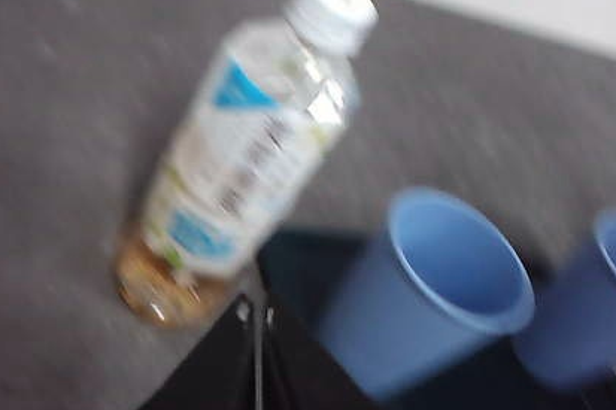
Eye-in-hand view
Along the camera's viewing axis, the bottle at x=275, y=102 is two hundred seventy-three millimetres out.
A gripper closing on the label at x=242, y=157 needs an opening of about sixty-four millimetres.
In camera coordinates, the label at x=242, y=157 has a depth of two hundred eighty-nine millimetres.
